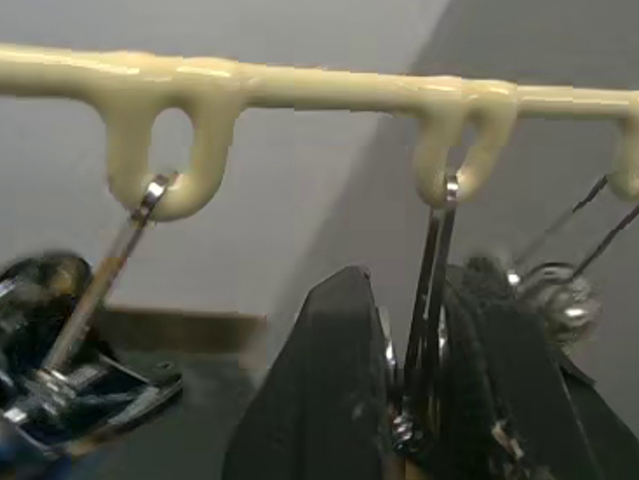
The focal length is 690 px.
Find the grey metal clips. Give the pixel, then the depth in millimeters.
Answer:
[432,263], 92 millimeters

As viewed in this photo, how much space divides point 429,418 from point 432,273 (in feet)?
0.061

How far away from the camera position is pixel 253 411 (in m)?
0.073

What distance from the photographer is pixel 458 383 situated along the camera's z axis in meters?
0.078

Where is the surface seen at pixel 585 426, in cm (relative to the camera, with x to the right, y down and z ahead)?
(2.6, 1.8, 6.6)

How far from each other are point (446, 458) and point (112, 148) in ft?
0.182

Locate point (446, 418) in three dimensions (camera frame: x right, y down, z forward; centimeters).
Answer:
(1.5, 2.1, 8.2)

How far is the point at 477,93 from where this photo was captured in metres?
0.095

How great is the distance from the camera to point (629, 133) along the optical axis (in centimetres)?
12.0

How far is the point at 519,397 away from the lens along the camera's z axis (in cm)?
6.8

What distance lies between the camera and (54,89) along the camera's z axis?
7.8cm

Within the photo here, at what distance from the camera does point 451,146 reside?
100 mm

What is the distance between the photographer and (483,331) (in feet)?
0.252

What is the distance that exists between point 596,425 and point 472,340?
0.62 inches
